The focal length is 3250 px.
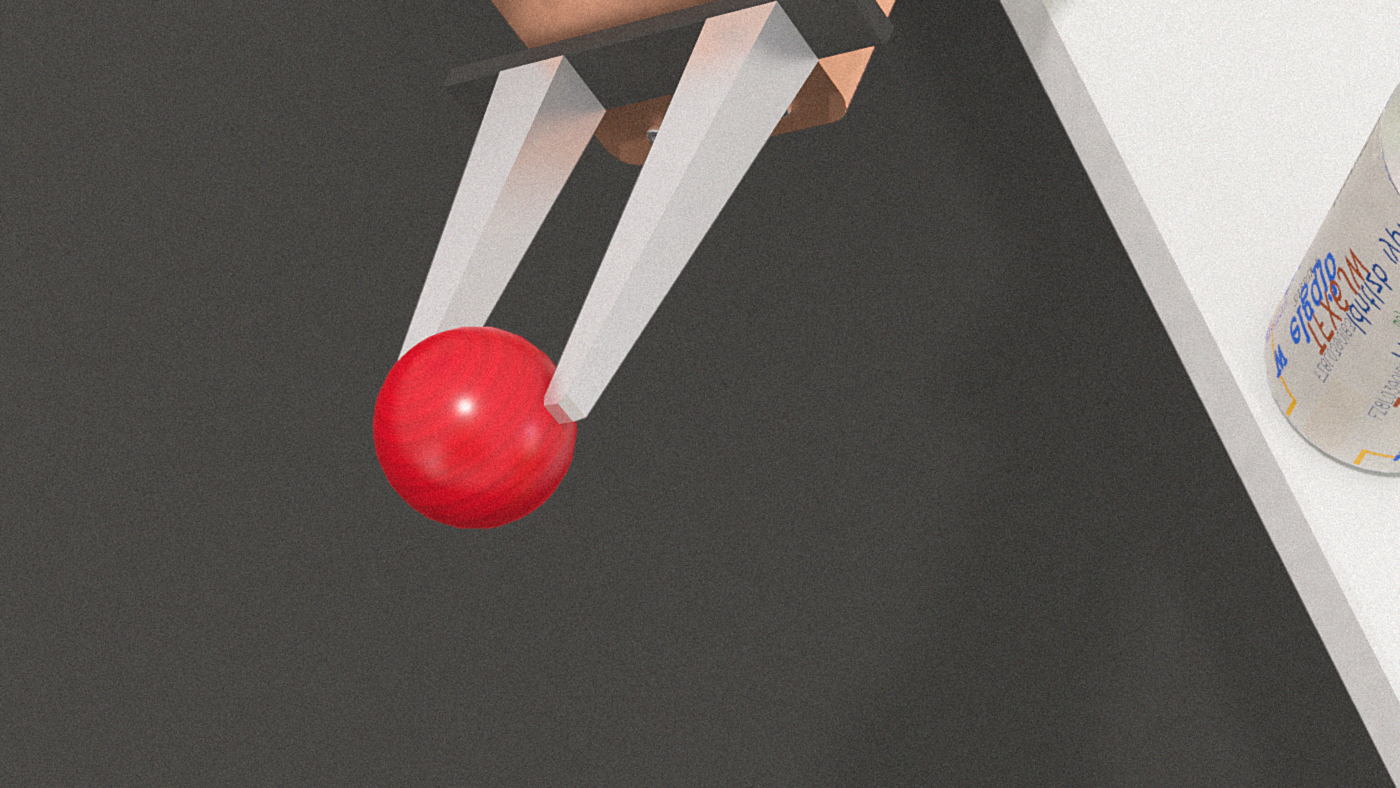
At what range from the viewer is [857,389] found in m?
1.588

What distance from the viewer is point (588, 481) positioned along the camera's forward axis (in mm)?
1549

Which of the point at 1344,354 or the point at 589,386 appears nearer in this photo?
the point at 589,386

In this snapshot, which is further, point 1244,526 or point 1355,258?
point 1244,526

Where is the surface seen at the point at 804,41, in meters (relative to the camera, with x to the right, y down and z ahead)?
(0.022, -0.073, 0.678)

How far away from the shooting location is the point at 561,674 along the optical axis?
59.13 inches

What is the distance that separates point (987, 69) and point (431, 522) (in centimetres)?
38.9

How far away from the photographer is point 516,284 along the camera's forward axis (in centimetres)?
159.5

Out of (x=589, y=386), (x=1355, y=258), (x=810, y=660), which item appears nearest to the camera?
(x=589, y=386)

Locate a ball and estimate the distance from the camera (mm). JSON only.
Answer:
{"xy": [471, 428], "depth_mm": 619}

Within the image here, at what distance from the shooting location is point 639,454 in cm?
155.9

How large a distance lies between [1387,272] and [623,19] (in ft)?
0.765

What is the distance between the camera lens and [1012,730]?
59.56 inches

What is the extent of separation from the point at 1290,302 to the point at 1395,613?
8.9cm

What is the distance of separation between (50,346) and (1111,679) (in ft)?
1.731

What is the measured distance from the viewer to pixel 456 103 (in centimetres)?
164.0

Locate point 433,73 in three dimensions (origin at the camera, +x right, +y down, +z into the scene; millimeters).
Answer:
(-135, -162, 1647)

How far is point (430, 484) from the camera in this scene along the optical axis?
0.624 metres
